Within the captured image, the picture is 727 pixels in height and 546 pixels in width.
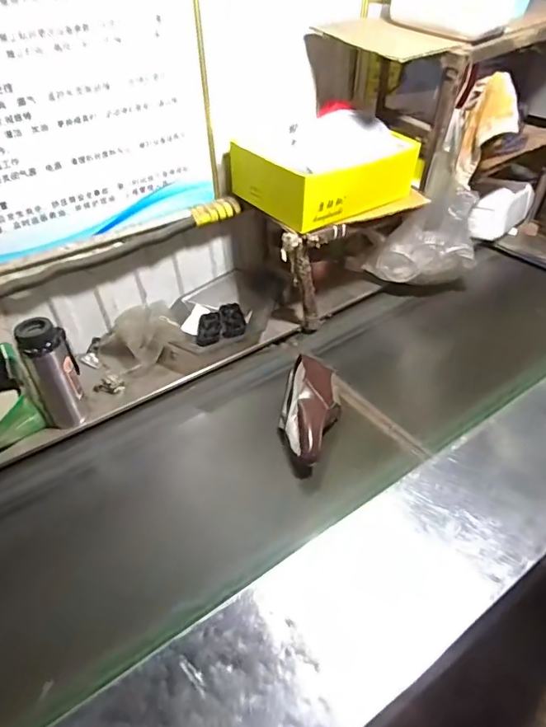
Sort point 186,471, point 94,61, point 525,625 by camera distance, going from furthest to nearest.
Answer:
point 525,625 → point 186,471 → point 94,61

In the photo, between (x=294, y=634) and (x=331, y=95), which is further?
(x=331, y=95)

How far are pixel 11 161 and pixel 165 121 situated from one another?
30.1cm

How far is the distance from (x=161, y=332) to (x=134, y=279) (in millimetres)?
180

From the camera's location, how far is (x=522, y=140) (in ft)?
4.391

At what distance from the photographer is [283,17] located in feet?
3.365

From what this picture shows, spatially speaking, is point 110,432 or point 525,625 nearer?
point 110,432

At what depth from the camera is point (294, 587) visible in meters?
0.714

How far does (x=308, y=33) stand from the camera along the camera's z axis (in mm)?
1055

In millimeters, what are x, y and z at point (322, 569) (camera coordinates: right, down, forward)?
(74, 305, 732)

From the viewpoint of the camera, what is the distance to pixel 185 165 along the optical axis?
1.092 m

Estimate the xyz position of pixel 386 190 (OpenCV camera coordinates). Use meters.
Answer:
(0.248, -0.377, 1.082)

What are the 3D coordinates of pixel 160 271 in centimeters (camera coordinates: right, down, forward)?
(-27.7, -22.6, 122.0)

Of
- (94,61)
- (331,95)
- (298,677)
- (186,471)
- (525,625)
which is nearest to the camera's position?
(298,677)

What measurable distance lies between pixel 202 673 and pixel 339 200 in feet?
2.805

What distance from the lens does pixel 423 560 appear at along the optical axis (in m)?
0.740

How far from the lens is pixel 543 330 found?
132.8 centimetres

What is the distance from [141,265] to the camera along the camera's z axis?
1176mm

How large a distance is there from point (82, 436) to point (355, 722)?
0.712m

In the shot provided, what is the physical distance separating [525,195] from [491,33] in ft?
2.107

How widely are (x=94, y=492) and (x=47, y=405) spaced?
0.659 ft

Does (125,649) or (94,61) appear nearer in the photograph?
(125,649)

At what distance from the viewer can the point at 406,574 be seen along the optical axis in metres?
0.729
